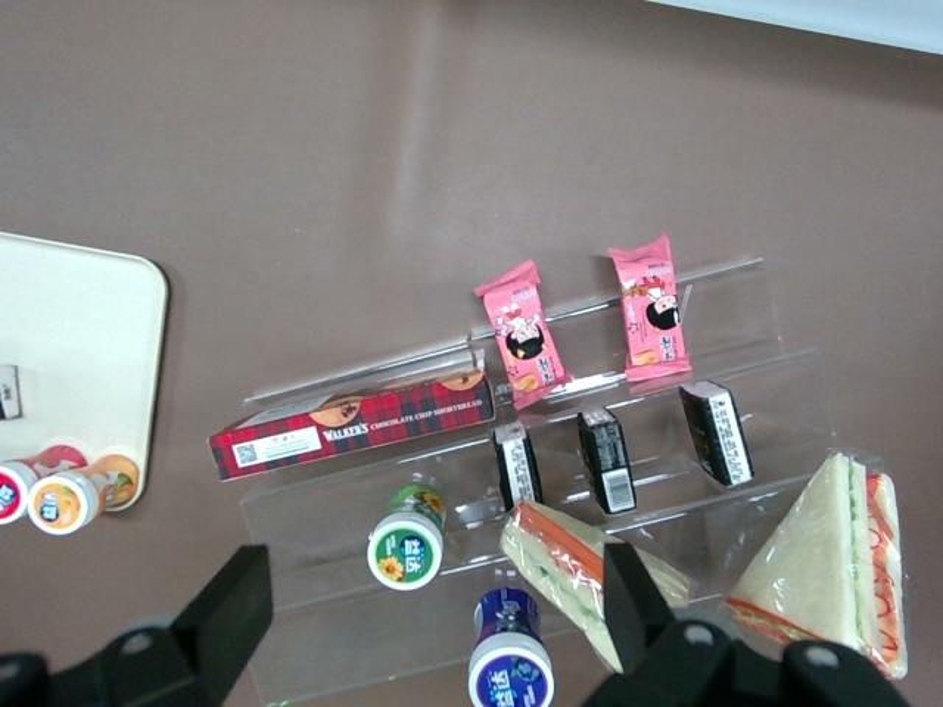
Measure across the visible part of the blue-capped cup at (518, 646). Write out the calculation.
Actual span ~ 4.6 cm
Endpoints: (475, 646), (544, 646)
Span in the image = 544 - 475 = 69 px
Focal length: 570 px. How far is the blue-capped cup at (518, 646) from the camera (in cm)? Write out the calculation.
Depth = focal length * actual span / span in the image = 570 * 4.6 / 69 = 38.0 cm
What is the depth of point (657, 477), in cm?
57.3
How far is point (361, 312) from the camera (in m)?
0.57
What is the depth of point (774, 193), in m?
0.55
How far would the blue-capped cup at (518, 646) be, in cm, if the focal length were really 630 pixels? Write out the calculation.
Depth = focal length * actual span / span in the image = 630 * 4.6 / 69 = 42.0 cm
